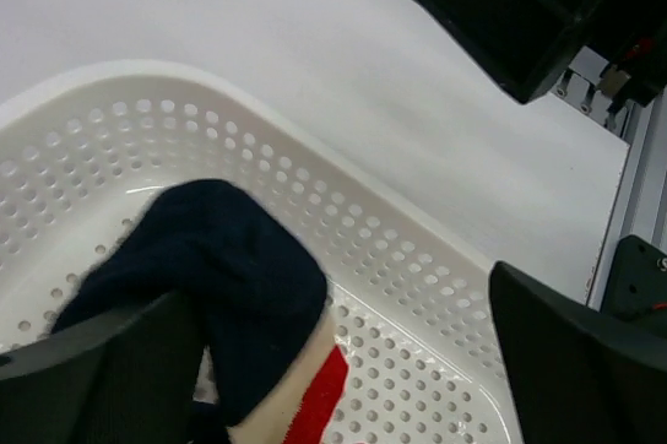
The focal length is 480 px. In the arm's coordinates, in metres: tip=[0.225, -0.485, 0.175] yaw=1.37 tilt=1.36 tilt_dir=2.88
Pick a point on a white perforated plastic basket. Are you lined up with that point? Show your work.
White perforated plastic basket: at (68, 161)
Going straight down, the gripper lands at: (286, 365)
Offset right in the picture ≈ -0.125 m
Offset up in the picture ≈ 0.087 m
Picture right, in the arm's axes = (cos(yaw), sin(yaw)) = (cos(1.37), sin(1.37)) = (0.199, 0.980)
Picture up, in the arm's axes = (-sin(yaw), cos(yaw)) = (-0.980, 0.199)
Move = offset right × picture right + offset up × picture up = -0.125 × (0.199, 0.980) + 0.087 × (-0.980, 0.199) = (-0.110, -0.105) m
Goal = tip + move = (0.225, -0.485) + (-0.110, -0.105) = (0.115, -0.590) m
Length of the move = √((-0.110)² + (-0.105)²) = 0.152 m
Lined up (within 0.02 m)? 0.152 ≥ 0.02, so no
